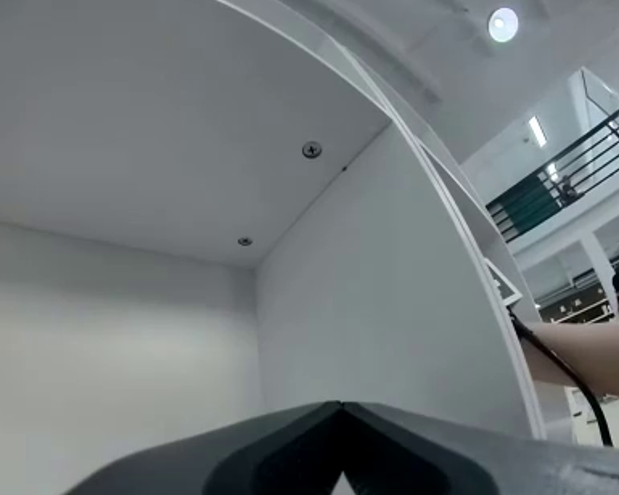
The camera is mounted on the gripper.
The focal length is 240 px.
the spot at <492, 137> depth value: 352 cm
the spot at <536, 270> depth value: 292 cm
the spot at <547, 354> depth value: 15 cm
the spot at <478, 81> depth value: 286 cm
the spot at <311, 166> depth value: 20 cm
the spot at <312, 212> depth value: 23 cm
